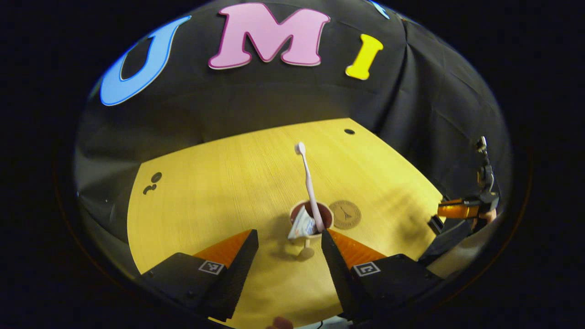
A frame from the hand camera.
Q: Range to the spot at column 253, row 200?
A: Approx. 35.4 cm.
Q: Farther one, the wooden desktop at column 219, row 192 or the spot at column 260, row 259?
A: The wooden desktop at column 219, row 192.
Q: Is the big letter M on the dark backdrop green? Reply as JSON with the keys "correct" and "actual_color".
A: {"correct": false, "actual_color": "pink"}
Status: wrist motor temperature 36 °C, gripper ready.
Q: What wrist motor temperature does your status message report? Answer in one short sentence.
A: The wrist motor temperature is 36 °C.
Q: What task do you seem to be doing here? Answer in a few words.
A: Handling a cup holding a toothbrush
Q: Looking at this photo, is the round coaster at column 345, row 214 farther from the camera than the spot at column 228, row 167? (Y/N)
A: N.
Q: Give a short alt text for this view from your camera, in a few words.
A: Gripper facing a toothbrush cup on a table
